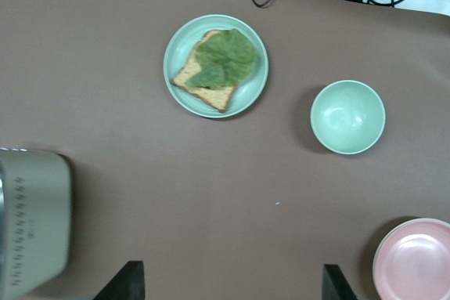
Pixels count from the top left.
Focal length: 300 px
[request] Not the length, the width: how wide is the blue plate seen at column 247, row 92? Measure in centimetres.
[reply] Around 20 centimetres, I'd say.
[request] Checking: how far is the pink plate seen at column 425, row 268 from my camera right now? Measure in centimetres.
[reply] Depth: 59 centimetres.
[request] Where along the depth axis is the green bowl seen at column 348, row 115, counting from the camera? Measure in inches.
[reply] Estimated at 23 inches.
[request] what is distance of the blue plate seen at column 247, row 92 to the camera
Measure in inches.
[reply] Maybe 23 inches.
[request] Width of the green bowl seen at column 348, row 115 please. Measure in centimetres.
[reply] Close to 13 centimetres.
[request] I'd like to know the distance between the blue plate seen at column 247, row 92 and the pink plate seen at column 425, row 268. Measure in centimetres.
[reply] They're about 49 centimetres apart.
